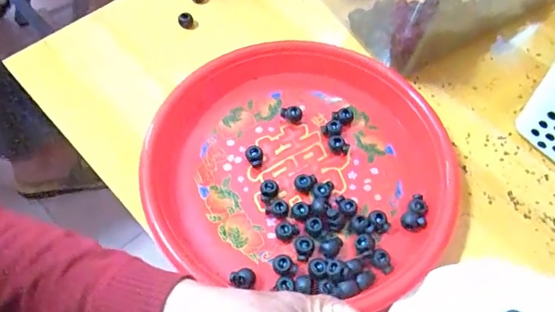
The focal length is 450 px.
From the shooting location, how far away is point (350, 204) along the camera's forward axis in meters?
0.368

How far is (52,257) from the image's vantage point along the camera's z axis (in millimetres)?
291

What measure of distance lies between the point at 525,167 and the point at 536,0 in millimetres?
212

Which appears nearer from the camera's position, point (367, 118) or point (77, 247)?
point (77, 247)

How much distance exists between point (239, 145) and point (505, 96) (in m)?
0.269

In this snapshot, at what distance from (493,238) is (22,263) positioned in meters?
0.351

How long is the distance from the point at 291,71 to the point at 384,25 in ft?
0.315

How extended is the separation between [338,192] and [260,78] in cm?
13.4

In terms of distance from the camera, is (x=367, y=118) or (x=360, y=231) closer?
(x=360, y=231)

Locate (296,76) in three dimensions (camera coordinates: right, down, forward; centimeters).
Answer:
(1.8, -7.6, 43.6)

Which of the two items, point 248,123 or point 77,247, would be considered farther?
point 248,123

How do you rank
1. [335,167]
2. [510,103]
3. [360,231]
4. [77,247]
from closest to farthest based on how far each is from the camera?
[77,247] < [360,231] < [335,167] < [510,103]

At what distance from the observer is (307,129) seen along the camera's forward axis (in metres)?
0.417

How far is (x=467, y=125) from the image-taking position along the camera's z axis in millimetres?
432

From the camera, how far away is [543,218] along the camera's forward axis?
38.7cm

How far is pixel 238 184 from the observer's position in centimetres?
38.4

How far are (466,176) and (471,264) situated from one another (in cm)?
8.9

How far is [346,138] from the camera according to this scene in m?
0.406

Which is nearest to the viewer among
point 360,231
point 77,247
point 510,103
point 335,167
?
point 77,247

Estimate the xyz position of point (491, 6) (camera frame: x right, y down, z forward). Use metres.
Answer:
(0.232, -0.162, 0.492)

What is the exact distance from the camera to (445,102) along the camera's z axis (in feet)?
1.462

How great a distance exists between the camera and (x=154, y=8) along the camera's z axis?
19.22 inches

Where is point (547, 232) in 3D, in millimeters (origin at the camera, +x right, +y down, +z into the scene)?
(227, 64, 381)
